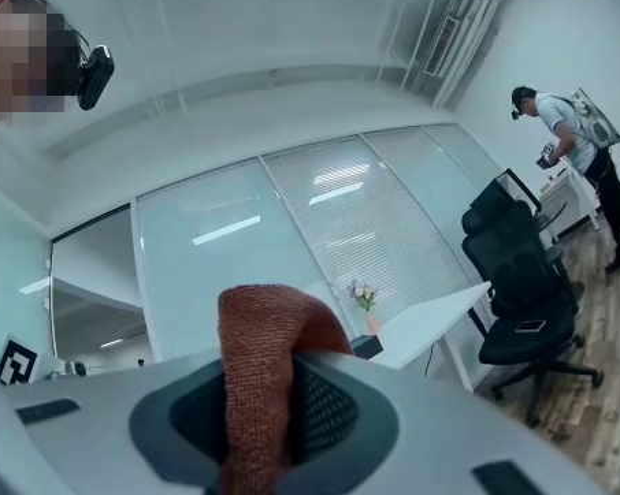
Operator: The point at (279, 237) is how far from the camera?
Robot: Seen from the camera, the point at (279, 237) lies at a depth of 55.7in.
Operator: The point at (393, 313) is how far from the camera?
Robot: Seen from the camera, the point at (393, 313) lies at a depth of 52.9in.
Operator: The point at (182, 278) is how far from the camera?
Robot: Seen from the camera, the point at (182, 278) lies at a depth of 45.3in.
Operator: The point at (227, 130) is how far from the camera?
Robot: Seen from the camera, the point at (227, 130) lies at a depth of 71.5in.
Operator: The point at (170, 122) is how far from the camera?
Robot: Seen from the camera, the point at (170, 122) lies at a depth of 69.4in.
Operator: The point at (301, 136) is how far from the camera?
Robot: Seen from the camera, the point at (301, 136) lies at a depth of 76.7in.
